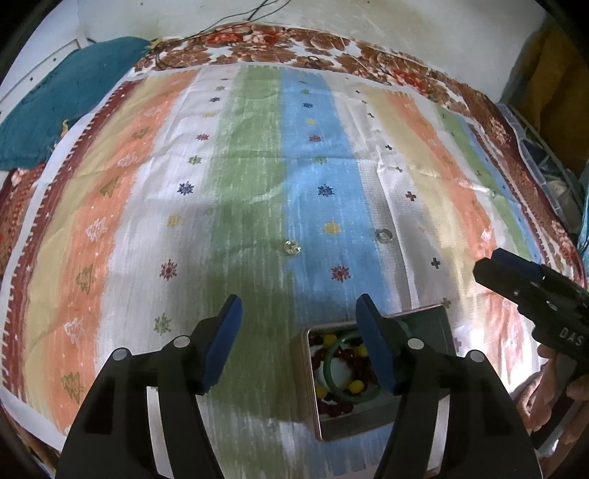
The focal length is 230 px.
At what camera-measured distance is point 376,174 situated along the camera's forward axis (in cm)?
33.0

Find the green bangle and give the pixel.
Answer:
(331,384)

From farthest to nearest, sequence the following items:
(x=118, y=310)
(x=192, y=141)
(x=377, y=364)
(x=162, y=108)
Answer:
1. (x=162, y=108)
2. (x=192, y=141)
3. (x=118, y=310)
4. (x=377, y=364)

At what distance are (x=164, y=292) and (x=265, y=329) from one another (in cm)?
11.0

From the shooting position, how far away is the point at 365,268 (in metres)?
0.257

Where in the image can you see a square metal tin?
(423,320)

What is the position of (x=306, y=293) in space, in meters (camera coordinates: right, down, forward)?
(0.008, 0.052, 0.232)

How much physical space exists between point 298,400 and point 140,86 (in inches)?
29.43

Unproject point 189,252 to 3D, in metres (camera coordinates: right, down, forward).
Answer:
(-0.117, 0.010, 0.224)

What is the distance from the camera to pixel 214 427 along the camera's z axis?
143 mm

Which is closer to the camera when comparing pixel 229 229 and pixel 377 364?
pixel 377 364

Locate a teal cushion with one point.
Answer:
(55, 99)

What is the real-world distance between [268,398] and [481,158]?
80.1 cm

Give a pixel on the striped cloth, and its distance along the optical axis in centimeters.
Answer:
[257,165], 30.4 centimeters

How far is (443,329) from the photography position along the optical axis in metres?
0.173

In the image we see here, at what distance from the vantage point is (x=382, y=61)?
1.938ft

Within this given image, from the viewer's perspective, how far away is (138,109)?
0.335 meters

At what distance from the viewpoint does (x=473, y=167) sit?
448 mm

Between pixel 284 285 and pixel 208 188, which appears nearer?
pixel 284 285

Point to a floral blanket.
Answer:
[331,47]

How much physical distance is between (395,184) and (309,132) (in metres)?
0.169

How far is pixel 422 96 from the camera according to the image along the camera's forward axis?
57.0 centimetres

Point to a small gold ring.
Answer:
(291,247)
